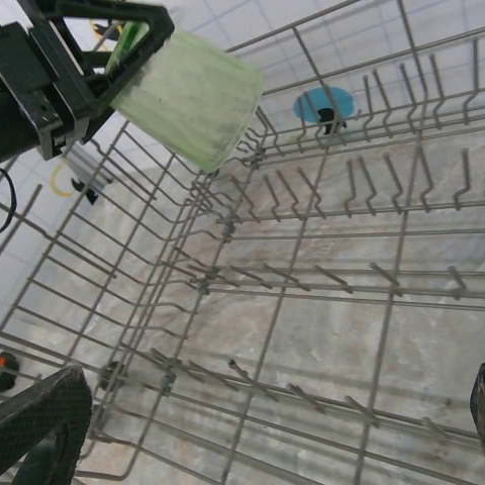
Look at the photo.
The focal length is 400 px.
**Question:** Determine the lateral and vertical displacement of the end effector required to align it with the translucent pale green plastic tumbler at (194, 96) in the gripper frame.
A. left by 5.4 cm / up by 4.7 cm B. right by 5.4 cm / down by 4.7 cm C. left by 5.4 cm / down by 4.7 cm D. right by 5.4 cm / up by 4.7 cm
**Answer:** A

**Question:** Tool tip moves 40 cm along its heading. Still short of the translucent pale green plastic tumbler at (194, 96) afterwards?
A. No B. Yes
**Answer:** A

